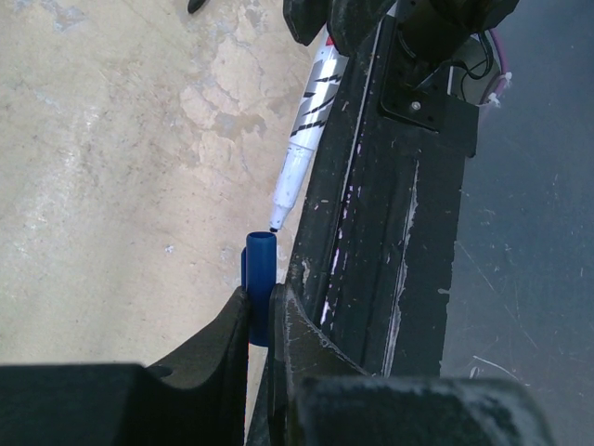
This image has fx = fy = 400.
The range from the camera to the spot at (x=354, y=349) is 0.325 m.
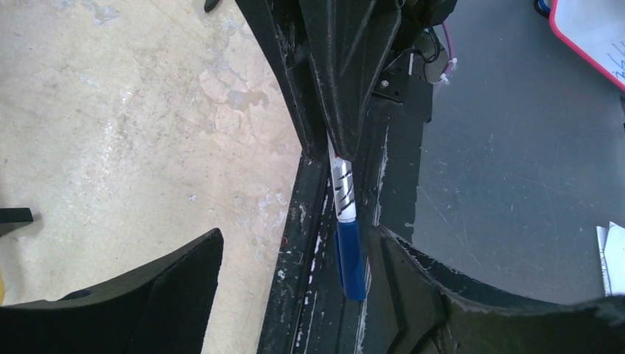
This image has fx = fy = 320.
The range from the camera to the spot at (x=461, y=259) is 0.376 m.
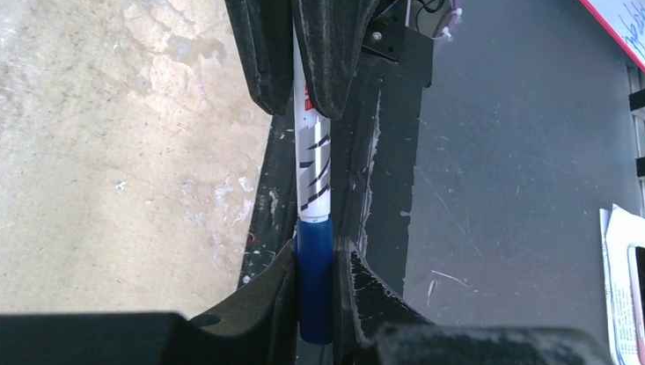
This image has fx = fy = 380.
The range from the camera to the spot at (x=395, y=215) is 0.355 m.
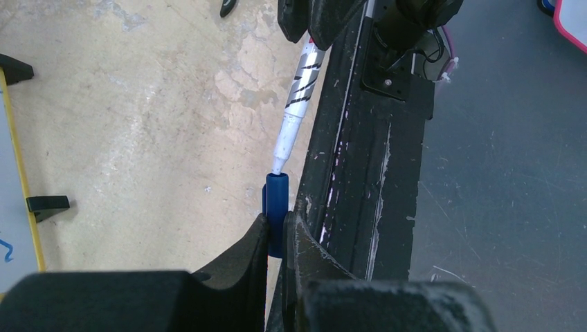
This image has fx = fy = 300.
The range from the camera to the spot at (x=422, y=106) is 0.415 m.
